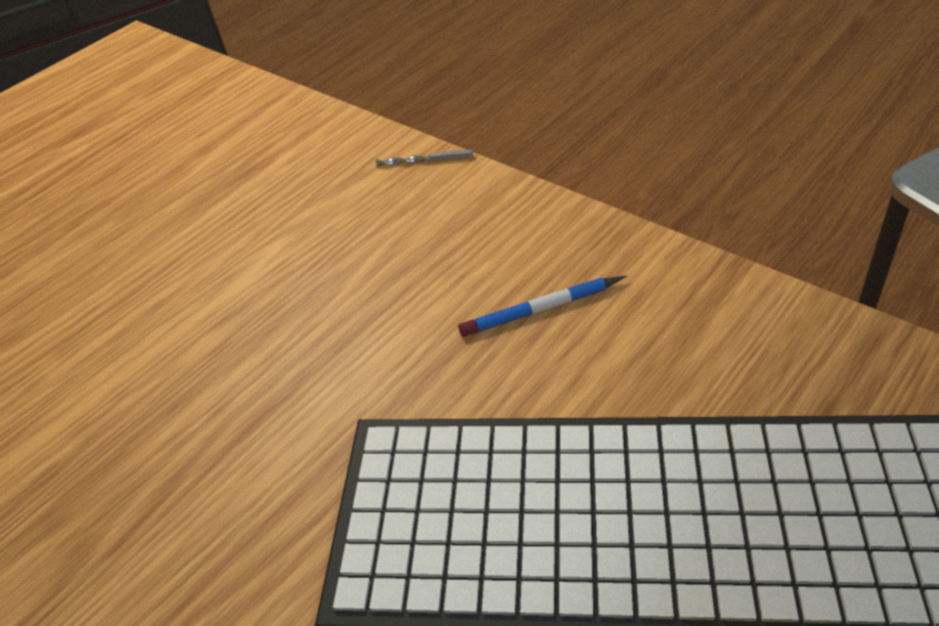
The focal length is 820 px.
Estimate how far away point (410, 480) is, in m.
0.47
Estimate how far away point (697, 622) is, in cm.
39.2
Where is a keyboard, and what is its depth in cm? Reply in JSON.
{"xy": [638, 522], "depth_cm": 42.8}
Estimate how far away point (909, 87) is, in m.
2.04
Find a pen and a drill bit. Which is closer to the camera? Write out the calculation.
Pen: at (536, 305), depth ≈ 55.6 cm
Drill bit: at (429, 157), depth ≈ 69.4 cm
Compare the depths: 55.6 < 69.4
Closer: pen
